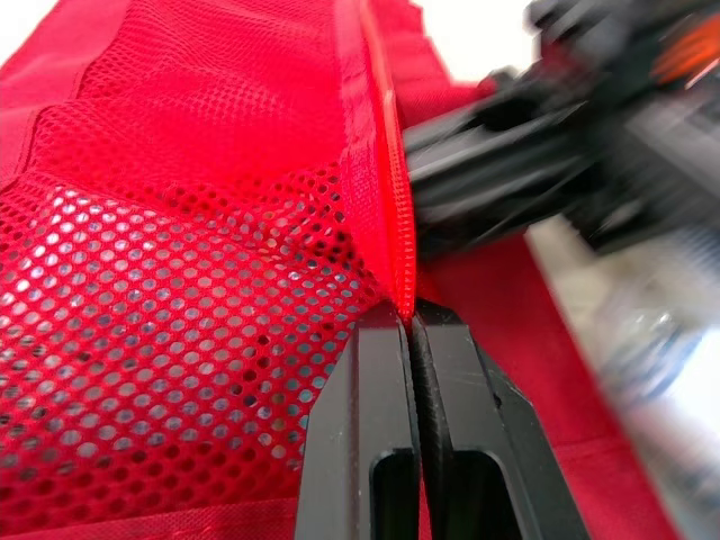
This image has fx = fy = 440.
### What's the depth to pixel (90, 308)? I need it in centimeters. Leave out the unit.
10.0

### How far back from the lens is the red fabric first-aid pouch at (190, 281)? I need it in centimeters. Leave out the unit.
10.5

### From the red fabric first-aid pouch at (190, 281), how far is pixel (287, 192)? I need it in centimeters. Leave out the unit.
3.6

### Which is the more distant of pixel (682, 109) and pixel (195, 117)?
pixel (195, 117)

